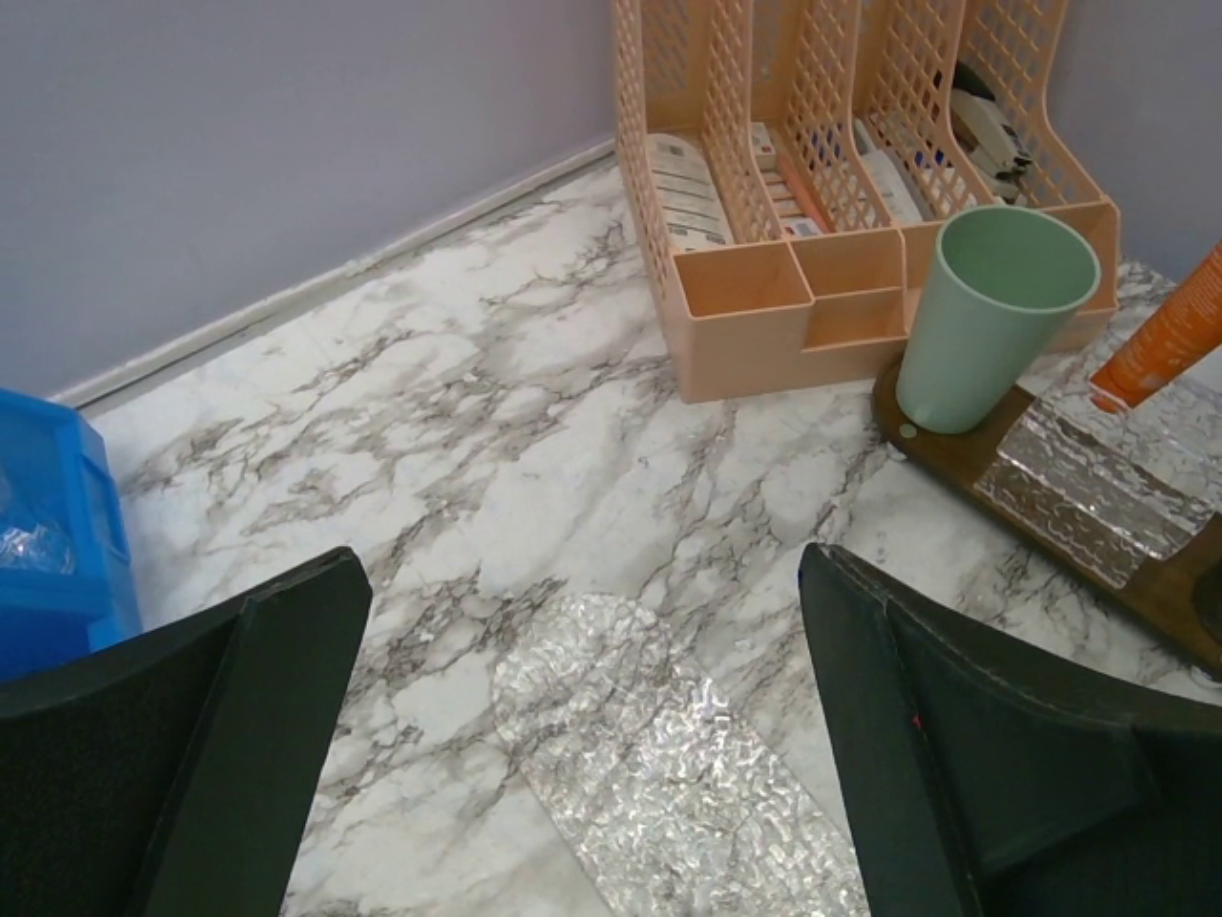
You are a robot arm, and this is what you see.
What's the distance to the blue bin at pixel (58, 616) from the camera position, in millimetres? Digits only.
388
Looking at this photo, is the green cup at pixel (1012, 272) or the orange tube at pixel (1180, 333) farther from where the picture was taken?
green cup
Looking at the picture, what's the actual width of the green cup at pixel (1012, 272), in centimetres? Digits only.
7.9
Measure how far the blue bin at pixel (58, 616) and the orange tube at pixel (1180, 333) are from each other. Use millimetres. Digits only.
597
